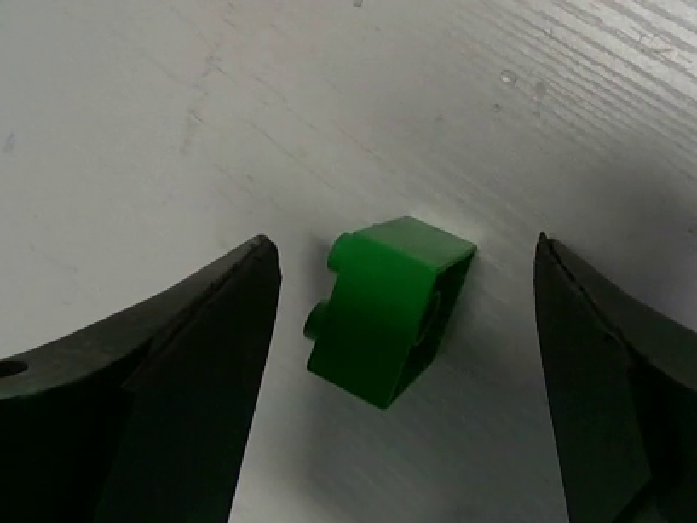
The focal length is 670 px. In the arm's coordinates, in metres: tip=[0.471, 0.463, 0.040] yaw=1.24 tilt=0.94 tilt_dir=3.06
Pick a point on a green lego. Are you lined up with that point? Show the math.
Green lego: pixel (391, 316)
Where the gripper would land if lowered vertically: (405, 254)
Offset right in the picture ≈ 0.005 m, ignoring height (the point only appears left of the landing spot because of the viewpoint)
Offset up in the picture ≈ -0.010 m
Picture right, in the arm's axes = (cos(yaw), sin(yaw)) = (cos(1.24), sin(1.24)) = (0.325, 0.946)
Picture up, in the arm's axes = (-sin(yaw), cos(yaw)) = (-0.946, 0.325)
Move = offset right × picture right + offset up × picture up = 0.005 × (0.325, 0.946) + (-0.010) × (-0.946, 0.325) = (0.011, 0.001) m
Target = tip + move = (0.471, 0.463) + (0.011, 0.001) = (0.482, 0.464) m
Length of the move = √(0.011² + 0.001²) = 0.011 m
Lined up (within 0.02 m)? 0.011 < 0.02, so yes
